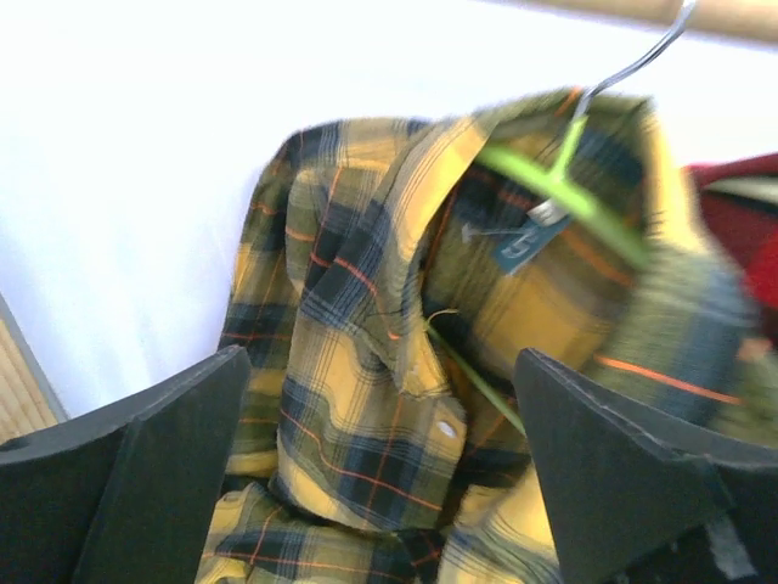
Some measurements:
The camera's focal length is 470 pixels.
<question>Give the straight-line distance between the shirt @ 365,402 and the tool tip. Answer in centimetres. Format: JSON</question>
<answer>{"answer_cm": 15.2}</answer>
